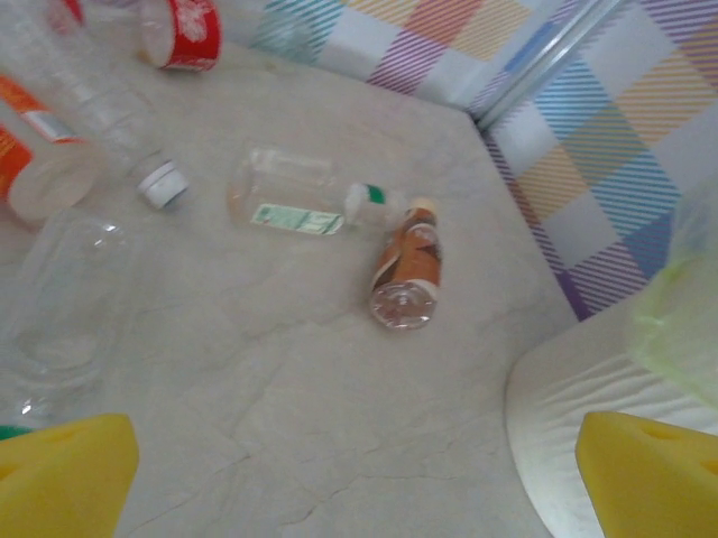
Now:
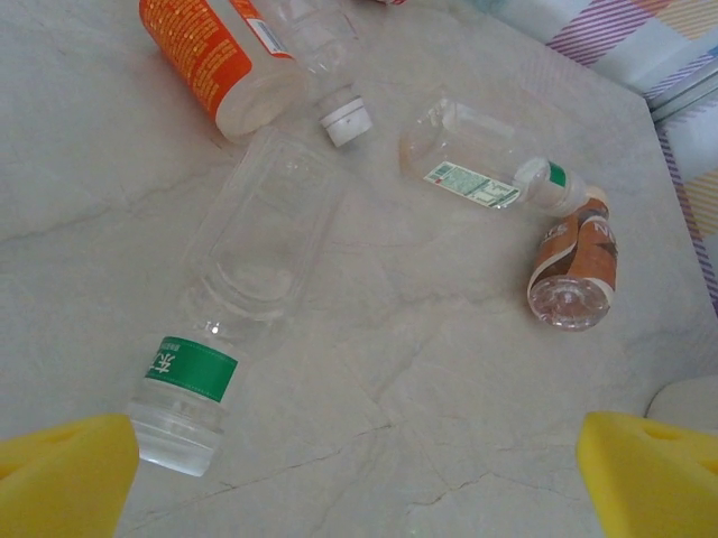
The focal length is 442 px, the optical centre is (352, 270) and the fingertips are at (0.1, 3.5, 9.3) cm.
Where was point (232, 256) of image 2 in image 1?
[30, 335]
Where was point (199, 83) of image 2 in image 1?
out of view
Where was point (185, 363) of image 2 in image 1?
out of view
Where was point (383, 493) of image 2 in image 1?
[249, 523]
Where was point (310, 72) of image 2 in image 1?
[109, 148]
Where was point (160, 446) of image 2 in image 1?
out of view
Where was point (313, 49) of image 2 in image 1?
[108, 127]
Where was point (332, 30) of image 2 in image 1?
[124, 108]
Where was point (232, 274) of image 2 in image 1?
[32, 351]
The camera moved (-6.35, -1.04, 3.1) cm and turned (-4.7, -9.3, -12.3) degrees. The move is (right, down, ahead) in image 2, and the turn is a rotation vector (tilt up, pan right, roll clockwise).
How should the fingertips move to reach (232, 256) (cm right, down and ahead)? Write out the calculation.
In image 1: (30, 335)
Lens distortion: small
Without the rotation = (30, 335) rotated by (4.7, 9.3, 12.3) degrees = (127, 238)
Parallax in x = 127 - 232 = -105 px
Pixels from centre = 127 - 352 = -225 px
Depth = (focal length × move right - pixels from centre × move ahead) / parallax = (442 × (-6.35) - (-225) × 3.1) / (-105) = (-2806.7 - (-697.5)) / (-105) = -2109.2 / (-105) = 20.1 cm
Right of the camera = (x - centre x) × depth / focal length = (232 - 352) × 20.1 / 442 = -5.5 cm
Down from the camera = (y - centre y) × depth / focal length = (256 - 270) × 20.1 / 442 = -0.6 cm
From the fingertips = (right, down, depth) - fingertips = (-5.5, -0.6, 20.1) - (0.1, 3.5, 9.3) = (-5.6, -4.1, 10.8) cm
Between the fingers? no
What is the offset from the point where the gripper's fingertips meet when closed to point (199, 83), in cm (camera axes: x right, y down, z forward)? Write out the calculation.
In image 1: out of view, so can't triangulate
Estimated depth ≈ 23.3 cm
Right of the camera ≈ -8.2 cm
Down from the camera ≈ -10.0 cm
From the fingertips = (right, down, depth) - fingertips = (-8.2, -10.0, 23.3) - (0.1, 3.5, 9.3) = (-8.3, -13.5, 14.0) cm
Between the fingers? no
